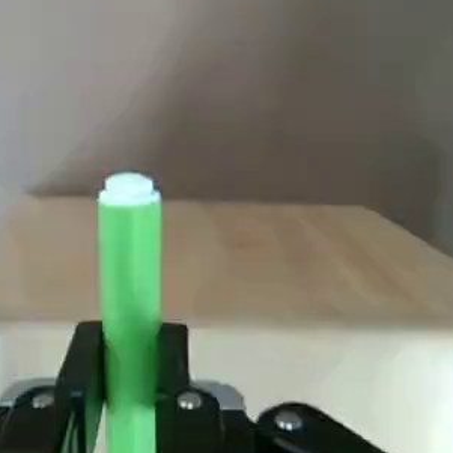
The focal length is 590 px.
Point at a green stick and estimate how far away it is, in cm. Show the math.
Location: (130, 209)
Edges: (106, 345), (155, 345)
Size in the image = 155 - 106 = 49 px
Physical size ≈ 1.2 cm
Distance = focal length * physical size / size in the image = 590 * 1.2 / 49 = 14.4 cm
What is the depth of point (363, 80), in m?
0.431
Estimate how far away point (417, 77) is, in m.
0.434
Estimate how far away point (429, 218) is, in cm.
45.5
